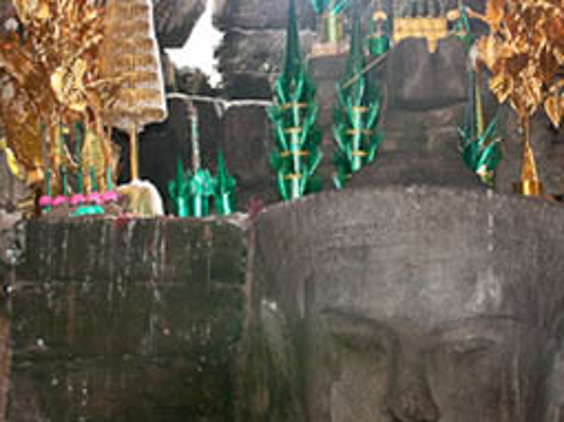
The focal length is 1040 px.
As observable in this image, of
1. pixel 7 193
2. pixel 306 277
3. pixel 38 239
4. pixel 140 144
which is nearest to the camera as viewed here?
pixel 306 277

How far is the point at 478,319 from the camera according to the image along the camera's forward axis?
2.64 meters

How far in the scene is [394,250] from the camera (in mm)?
2711

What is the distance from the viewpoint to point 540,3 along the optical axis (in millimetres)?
3806

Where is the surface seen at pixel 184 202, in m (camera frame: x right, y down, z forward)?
(-0.36, -0.03, 3.94)

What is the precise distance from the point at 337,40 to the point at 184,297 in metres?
3.38

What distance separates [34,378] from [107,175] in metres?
0.79

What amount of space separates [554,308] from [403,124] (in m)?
1.66

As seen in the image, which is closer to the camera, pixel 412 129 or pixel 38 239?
pixel 38 239

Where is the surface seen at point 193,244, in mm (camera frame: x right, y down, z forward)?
(-272, 103, 3311)

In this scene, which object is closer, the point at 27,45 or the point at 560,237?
the point at 560,237

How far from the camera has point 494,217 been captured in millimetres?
2709

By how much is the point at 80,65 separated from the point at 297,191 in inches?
34.1

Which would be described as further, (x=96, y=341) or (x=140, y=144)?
(x=140, y=144)

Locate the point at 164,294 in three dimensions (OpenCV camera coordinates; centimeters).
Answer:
(-36, 26, 331)

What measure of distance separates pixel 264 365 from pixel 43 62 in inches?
51.6

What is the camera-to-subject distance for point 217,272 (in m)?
3.30

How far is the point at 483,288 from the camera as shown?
8.75ft

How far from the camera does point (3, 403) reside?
11.0ft

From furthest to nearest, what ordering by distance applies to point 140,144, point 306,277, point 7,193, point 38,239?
1. point 140,144
2. point 7,193
3. point 38,239
4. point 306,277

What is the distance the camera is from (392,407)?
8.56 ft

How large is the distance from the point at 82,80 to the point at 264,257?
3.40 feet

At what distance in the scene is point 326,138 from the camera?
6.01 metres
